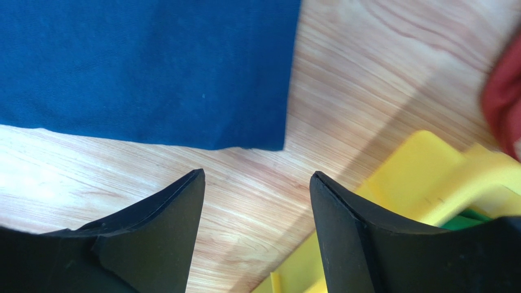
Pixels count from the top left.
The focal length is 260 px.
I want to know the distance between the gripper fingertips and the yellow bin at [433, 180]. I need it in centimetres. That's about 9.6 cm.
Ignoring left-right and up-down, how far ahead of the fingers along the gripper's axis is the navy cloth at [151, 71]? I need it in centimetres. 4.1 cm forward.
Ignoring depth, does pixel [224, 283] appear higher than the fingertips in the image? No.
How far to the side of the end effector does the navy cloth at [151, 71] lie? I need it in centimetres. I'd say 5.8 cm left.
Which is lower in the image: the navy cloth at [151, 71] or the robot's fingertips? The robot's fingertips are lower in the image.
